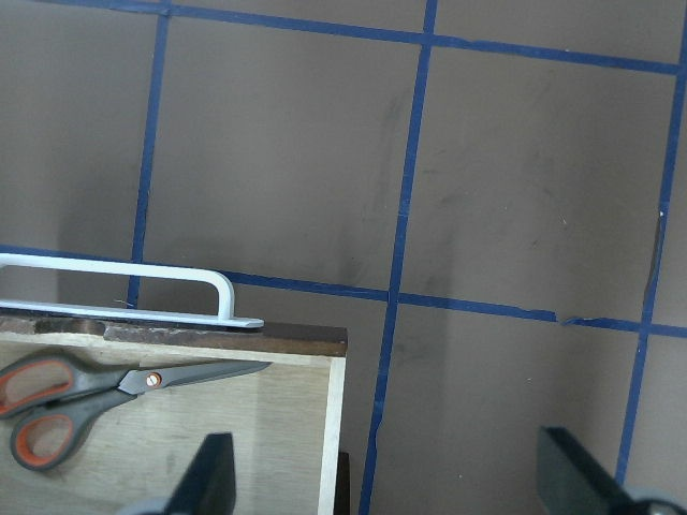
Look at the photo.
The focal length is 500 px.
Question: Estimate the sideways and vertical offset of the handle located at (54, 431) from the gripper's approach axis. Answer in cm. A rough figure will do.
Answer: Move 22 cm left and 8 cm down.

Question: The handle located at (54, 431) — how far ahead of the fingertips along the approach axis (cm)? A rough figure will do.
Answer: Roughly 19 cm ahead of the tips.

